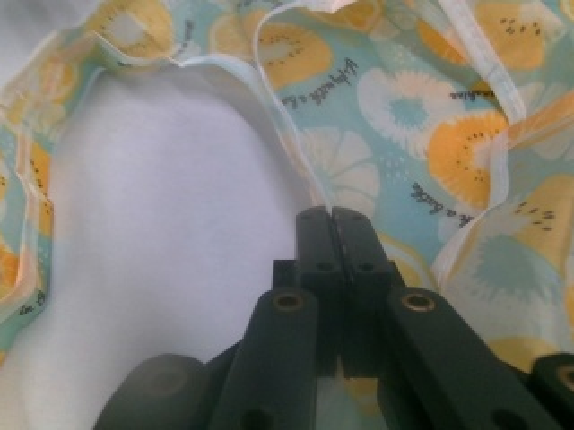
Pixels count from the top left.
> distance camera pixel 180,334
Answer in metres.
It's about 0.108 metres away.
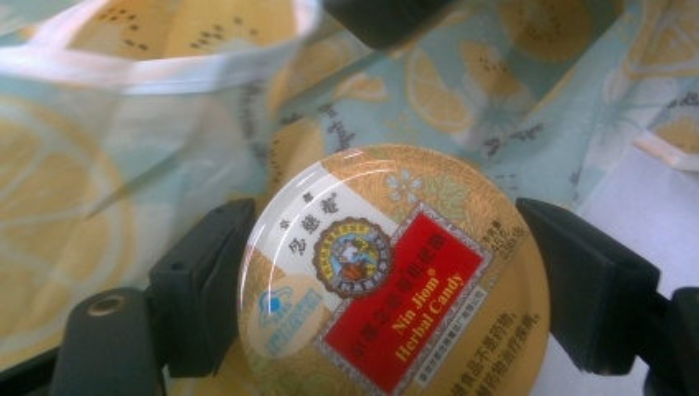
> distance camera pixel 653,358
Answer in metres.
It's about 0.064 metres away.
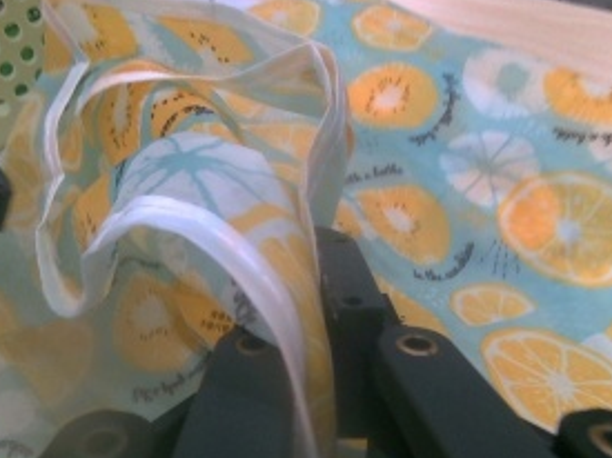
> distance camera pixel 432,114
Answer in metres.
It's about 0.245 metres away.
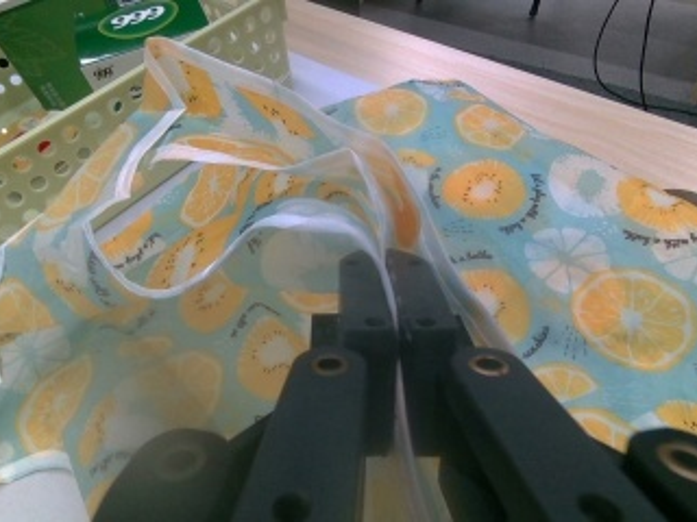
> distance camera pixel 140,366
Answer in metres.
It's about 0.207 metres away.
